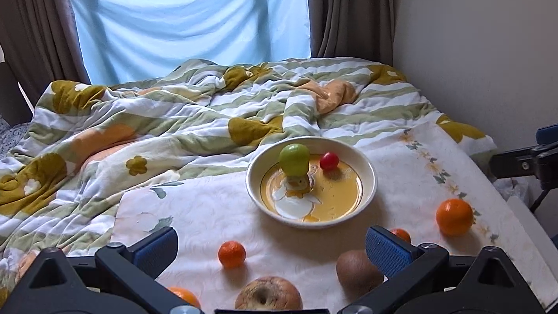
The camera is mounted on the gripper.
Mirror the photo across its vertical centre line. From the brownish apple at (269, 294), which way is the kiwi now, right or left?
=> Left
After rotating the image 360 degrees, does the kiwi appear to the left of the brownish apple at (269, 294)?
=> No
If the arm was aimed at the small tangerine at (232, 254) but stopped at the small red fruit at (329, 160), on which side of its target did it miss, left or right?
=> Right
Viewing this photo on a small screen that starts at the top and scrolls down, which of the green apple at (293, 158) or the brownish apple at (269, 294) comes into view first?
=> The green apple
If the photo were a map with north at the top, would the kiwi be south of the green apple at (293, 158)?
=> Yes
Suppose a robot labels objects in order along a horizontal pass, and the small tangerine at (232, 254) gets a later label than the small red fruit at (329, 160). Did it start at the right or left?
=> Right
